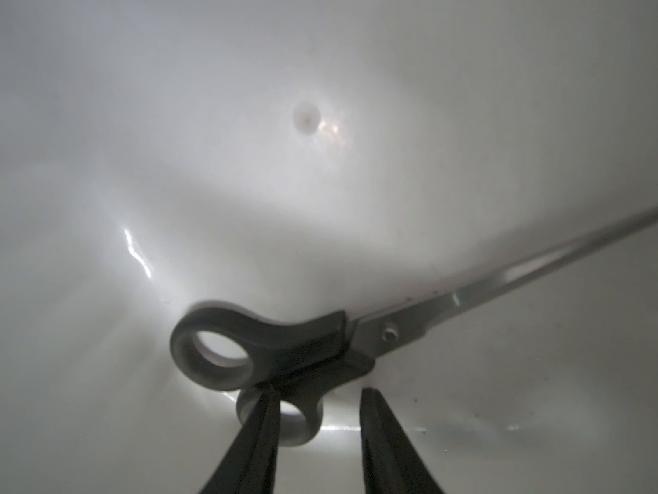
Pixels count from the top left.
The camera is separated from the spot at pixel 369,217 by 81 millimetres.
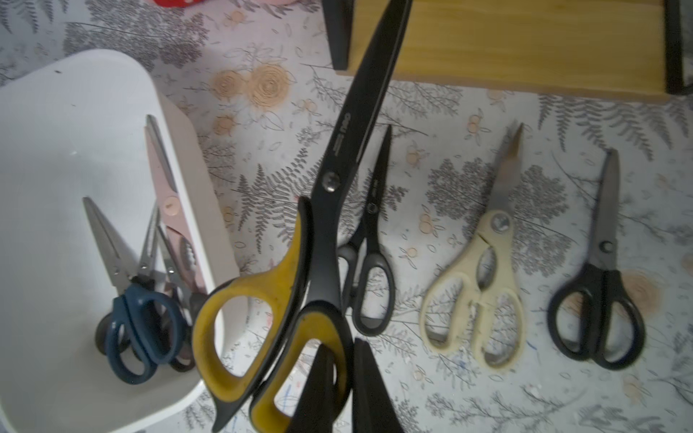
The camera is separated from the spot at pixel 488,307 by 199 millimetres.
